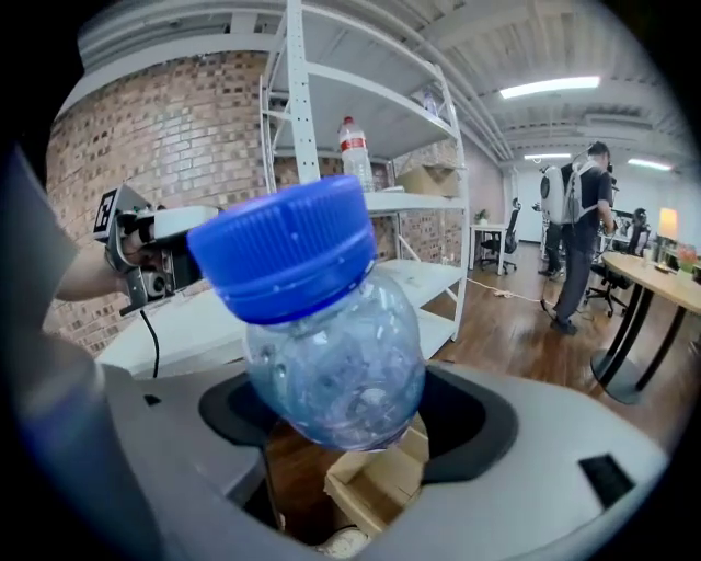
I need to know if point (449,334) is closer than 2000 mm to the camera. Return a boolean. True
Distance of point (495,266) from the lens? 2405 mm, roughly.
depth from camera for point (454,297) That's 1083 mm.
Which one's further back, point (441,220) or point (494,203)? point (494,203)
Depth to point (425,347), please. About 939 mm from the camera.
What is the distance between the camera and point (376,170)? Looks like 1185 mm.
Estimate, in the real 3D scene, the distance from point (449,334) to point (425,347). Looks like 256 mm.
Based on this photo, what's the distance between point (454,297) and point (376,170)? Looks like 1148 mm.
